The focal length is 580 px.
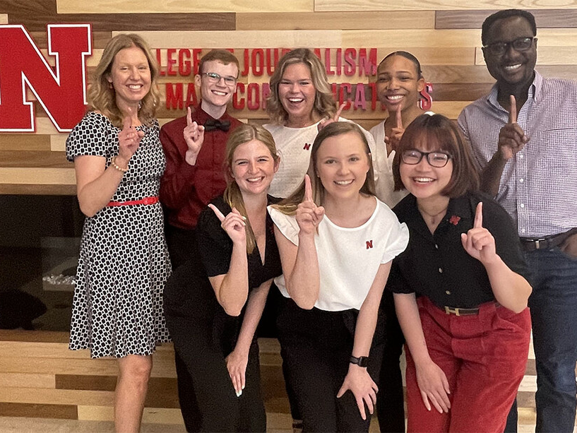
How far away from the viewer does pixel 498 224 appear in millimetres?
2040

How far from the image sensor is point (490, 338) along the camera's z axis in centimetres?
204

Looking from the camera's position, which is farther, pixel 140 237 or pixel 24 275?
pixel 24 275

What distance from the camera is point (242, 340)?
2257 millimetres

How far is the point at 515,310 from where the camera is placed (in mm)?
2050

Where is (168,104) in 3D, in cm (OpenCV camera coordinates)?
(-53, -49, 259)

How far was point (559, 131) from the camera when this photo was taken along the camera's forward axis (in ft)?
6.97

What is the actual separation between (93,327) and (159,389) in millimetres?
664

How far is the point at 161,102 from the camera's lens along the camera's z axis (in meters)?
2.46

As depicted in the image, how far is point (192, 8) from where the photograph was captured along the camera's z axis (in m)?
2.49

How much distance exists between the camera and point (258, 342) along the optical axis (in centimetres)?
265

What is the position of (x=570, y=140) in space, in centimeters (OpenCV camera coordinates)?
(106, -29, 213)

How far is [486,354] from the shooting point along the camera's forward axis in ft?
6.70

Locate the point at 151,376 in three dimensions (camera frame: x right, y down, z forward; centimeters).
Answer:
(-66, 78, 286)

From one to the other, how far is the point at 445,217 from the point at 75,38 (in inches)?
68.6

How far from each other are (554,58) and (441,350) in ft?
4.05

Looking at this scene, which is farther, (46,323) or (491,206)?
(46,323)

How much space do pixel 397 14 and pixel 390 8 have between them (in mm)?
39

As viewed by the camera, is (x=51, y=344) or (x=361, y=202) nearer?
(x=361, y=202)

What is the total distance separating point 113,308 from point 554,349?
1.76 m

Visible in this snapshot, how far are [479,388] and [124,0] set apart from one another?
2.12 meters
